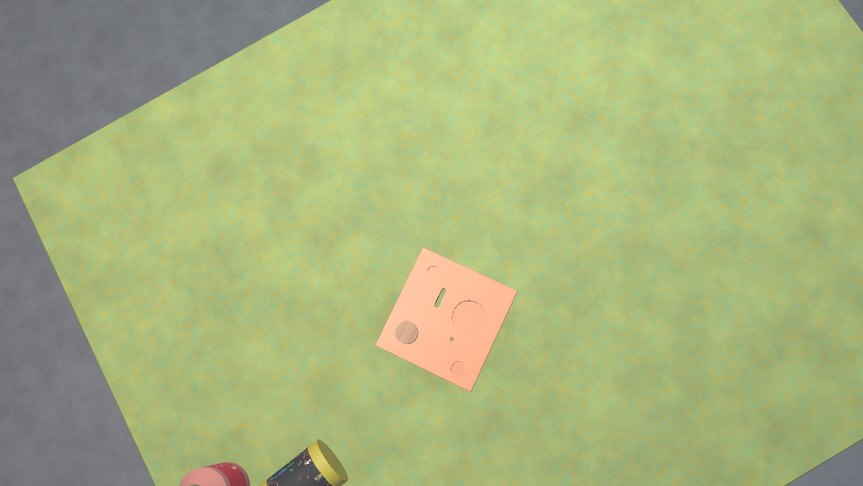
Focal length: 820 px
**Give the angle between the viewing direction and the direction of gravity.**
About 12°.

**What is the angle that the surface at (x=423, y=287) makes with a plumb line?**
About 90°.

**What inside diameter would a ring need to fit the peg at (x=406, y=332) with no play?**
About 3 cm.

